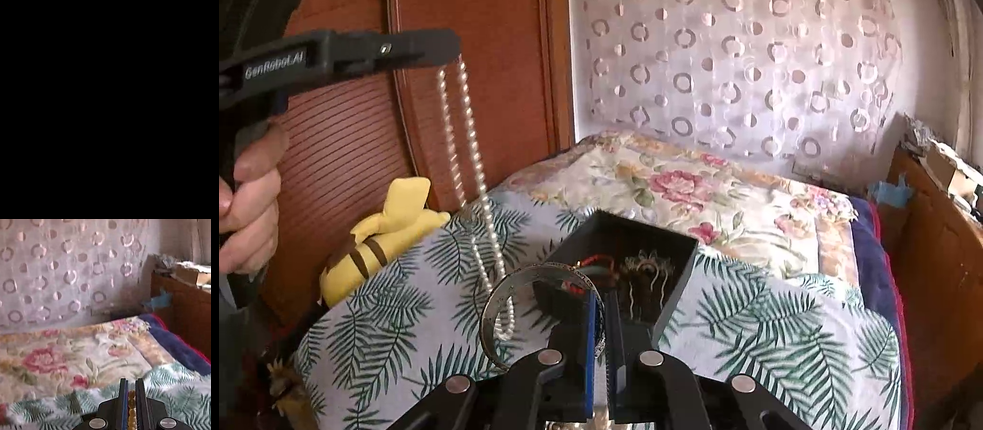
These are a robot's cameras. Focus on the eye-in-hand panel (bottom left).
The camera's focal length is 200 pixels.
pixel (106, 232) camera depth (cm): 191
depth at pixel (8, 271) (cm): 174
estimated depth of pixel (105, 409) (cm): 9
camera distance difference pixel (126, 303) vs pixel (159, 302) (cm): 36
